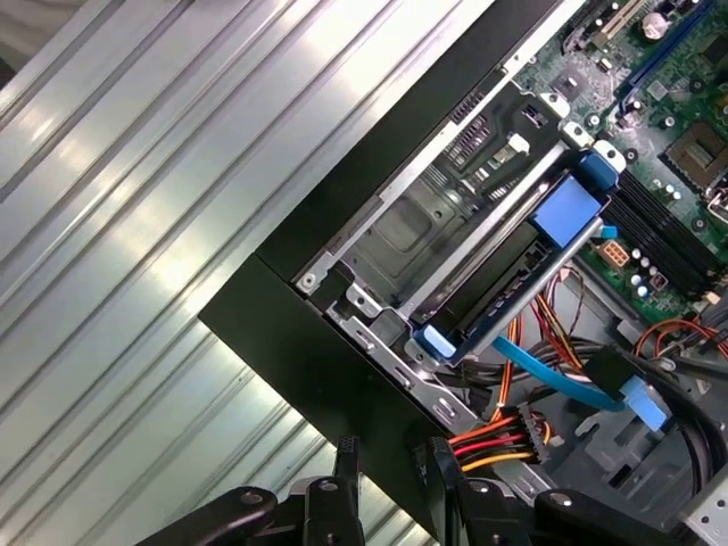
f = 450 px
Comparing how far the surface at (160, 451) and the surface at (587, 159) are from the camera, the nearer is the surface at (587, 159).
The surface at (105, 306) appears at a camera distance of 35.8 cm.
Of the surface at (562, 341) and the surface at (553, 85), the camera is closer to the surface at (562, 341).
The camera is separated from the surface at (700, 47) by 34.0 cm.
The z-distance from the camera to the surface at (32, 345) is 35.7 cm.
distance from the surface at (160, 451) to the surface at (700, 47) is roughly 52.5 cm
Measured in 3D, the distance from the surface at (105, 306) to the surface at (553, 85) is 39.0 cm.
